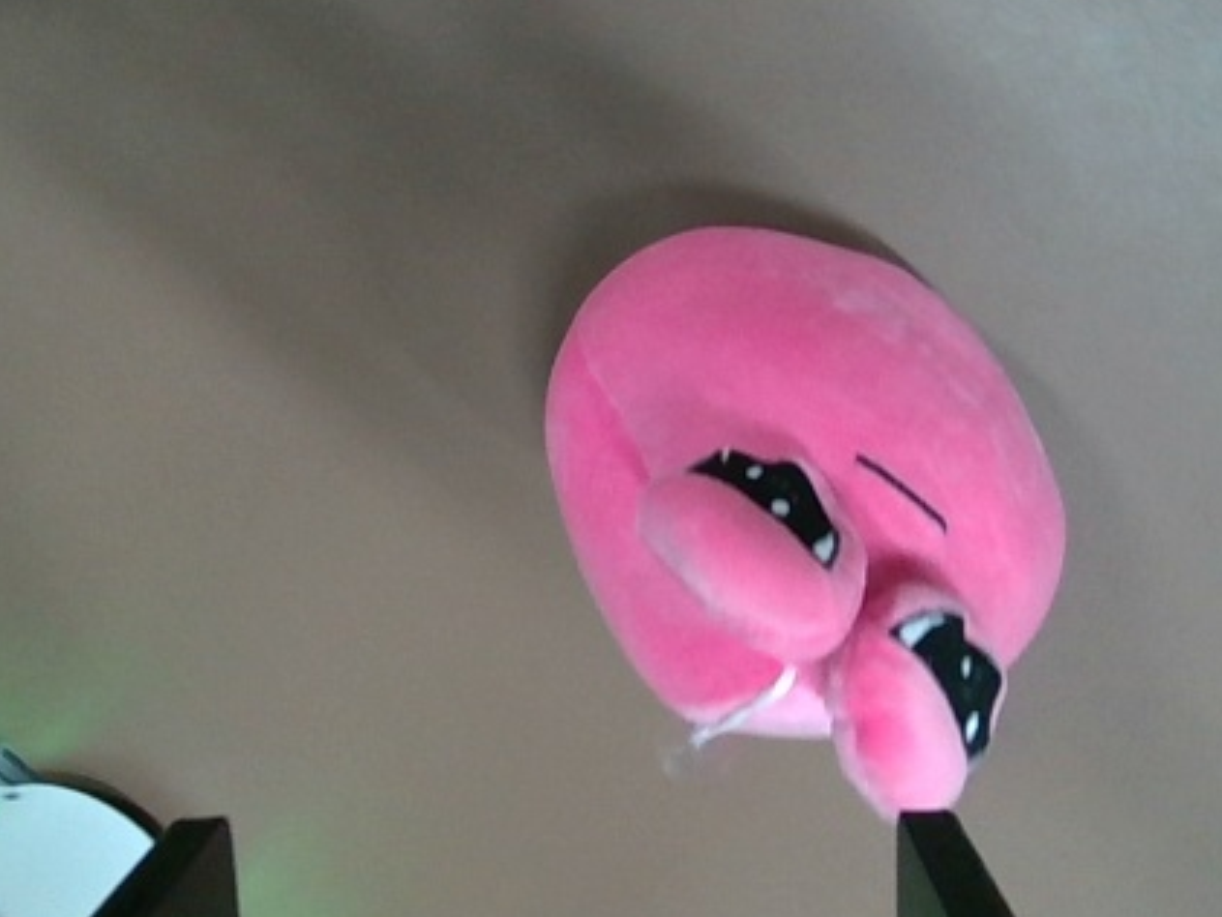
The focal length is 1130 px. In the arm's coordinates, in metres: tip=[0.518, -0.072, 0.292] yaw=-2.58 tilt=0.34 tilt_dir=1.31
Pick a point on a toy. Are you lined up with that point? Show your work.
Toy: pixel (805, 486)
Spot straight below the gripper: (713, 516)
Error right in the image ~ 0.019 m
Error up in the image ~ -0.004 m
Image right, in the arm's axes = (cos(yaw), sin(yaw)) = (cos(-2.58), sin(-2.58)) = (-0.846, -0.533)
Image up, in the arm's axes = (-sin(yaw), cos(yaw)) = (0.533, -0.846)
Move = error right * image right + error up * image up = 0.019 * (-0.846, -0.533) + (-0.004) * (0.533, -0.846) = (-0.018, -0.007) m
New position = tip + move = (0.518, -0.072) + (-0.018, -0.007) = (0.500, -0.079) m
Length of the move = sqrt((-0.018)**2 + (-0.007)**2) = 0.019 m
Lined up (within 0.02 m)? 0.019 < 0.02, so yes
